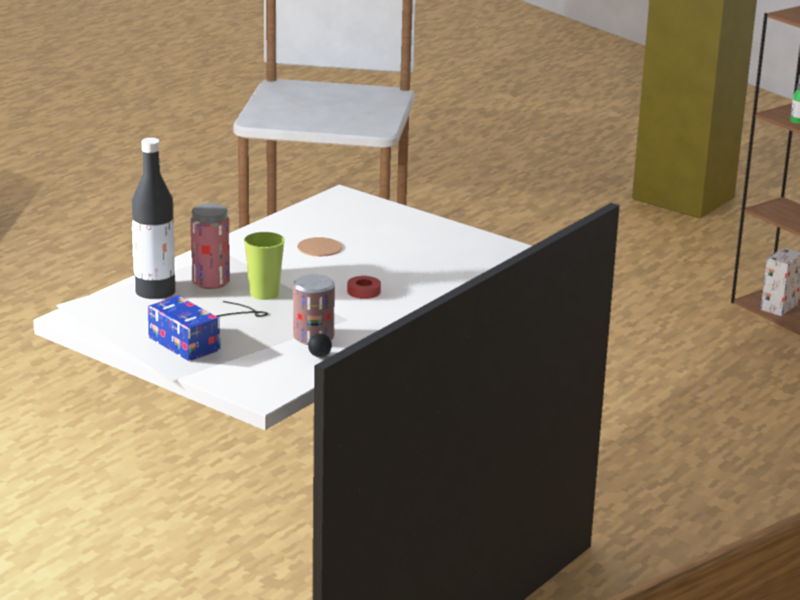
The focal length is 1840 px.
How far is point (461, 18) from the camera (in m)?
7.362
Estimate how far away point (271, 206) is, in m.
5.324
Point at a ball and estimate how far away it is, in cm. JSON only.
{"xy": [319, 345], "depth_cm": 320.6}
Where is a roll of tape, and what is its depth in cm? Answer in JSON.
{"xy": [364, 287], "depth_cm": 345.6}
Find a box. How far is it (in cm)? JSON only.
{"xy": [183, 328], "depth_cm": 318.5}
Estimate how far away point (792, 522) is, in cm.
239.9
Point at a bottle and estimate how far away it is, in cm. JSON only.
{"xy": [153, 229], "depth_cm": 336.6}
